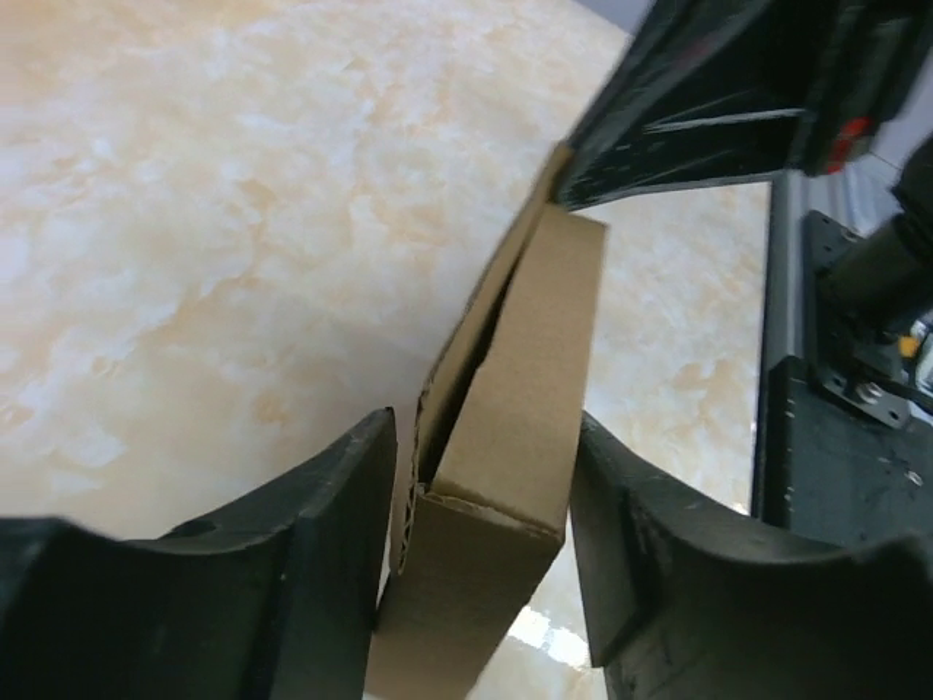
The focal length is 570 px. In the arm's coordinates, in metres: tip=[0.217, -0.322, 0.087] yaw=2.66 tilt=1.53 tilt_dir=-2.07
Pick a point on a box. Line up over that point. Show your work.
Box: pixel (518, 366)
Spot straight below the gripper: (477, 424)
Error right in the picture ≈ -0.002 m
Error up in the picture ≈ -0.003 m
Picture right, in the arm's axes = (cos(yaw), sin(yaw)) = (cos(2.66), sin(2.66)) = (-0.886, 0.463)
Picture up, in the arm's axes = (-sin(yaw), cos(yaw)) = (-0.463, -0.886)
Move = error right × picture right + error up × picture up = -0.002 × (-0.886, 0.463) + (-0.003) × (-0.463, -0.886) = (0.003, 0.002) m
New position = tip + move = (0.217, -0.322) + (0.003, 0.002) = (0.220, -0.320) m
Distance to move = √(0.003² + 0.002²) = 0.004 m
Already lined up (within 0.02 m)? 0.004 < 0.02, so yes
